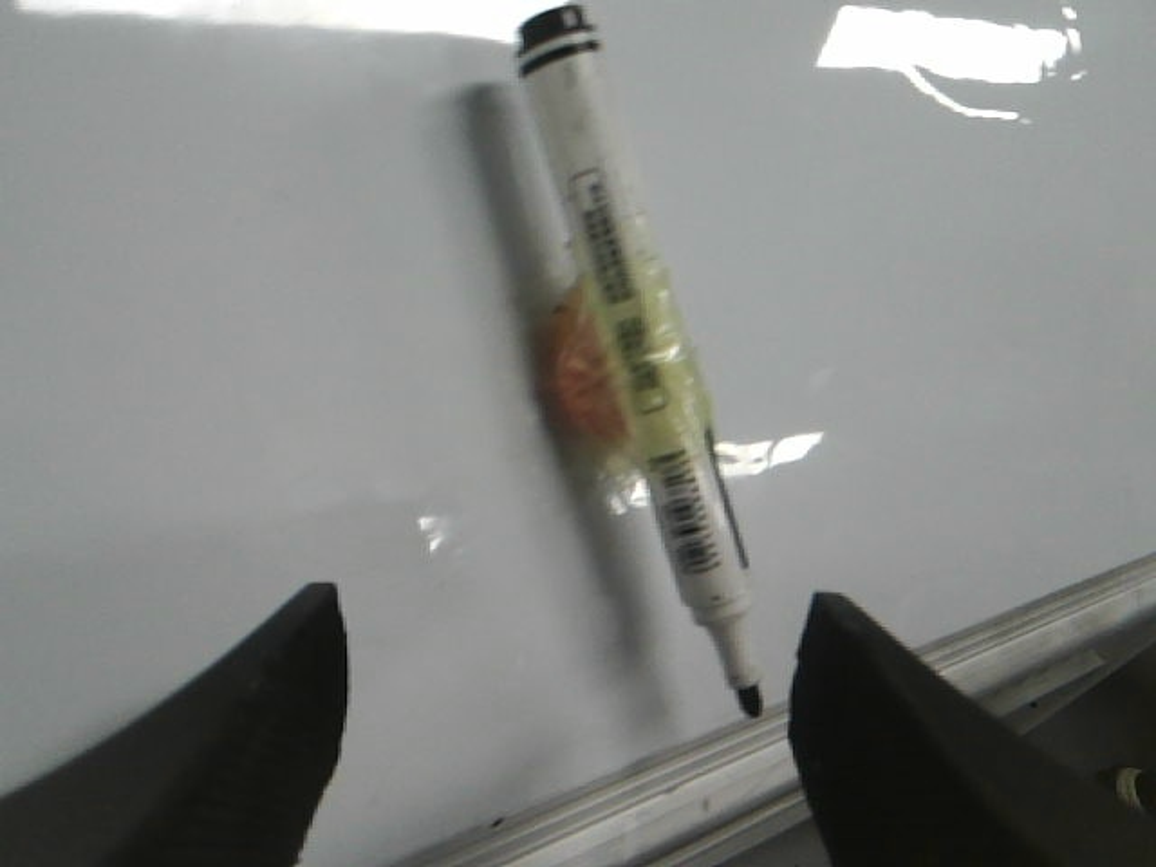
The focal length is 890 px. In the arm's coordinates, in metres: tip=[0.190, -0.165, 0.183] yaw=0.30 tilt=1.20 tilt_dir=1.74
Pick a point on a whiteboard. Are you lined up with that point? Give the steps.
Whiteboard: at (282, 253)
Where the gripper would land, going straight down: (439, 843)
Offset right in the image ≈ -0.054 m
Offset up in the image ≈ 0.066 m
Image right, in the arm's axes = (cos(yaw), sin(yaw)) = (cos(0.30), sin(0.30)) = (0.955, 0.296)
Image up, in the arm's axes = (-sin(yaw), cos(yaw)) = (-0.296, 0.955)
Move = offset right · image right + offset up · image up = -0.054 · (0.955, 0.296) + 0.066 · (-0.296, 0.955) = (-0.071, 0.047) m
Target = tip + move = (0.190, -0.165) + (-0.071, 0.047) = (0.119, -0.118) m
Distance to move = √((-0.071)² + 0.047²) = 0.085 m
Lined up (within 0.02 m)? 0.085 ≥ 0.02, so no
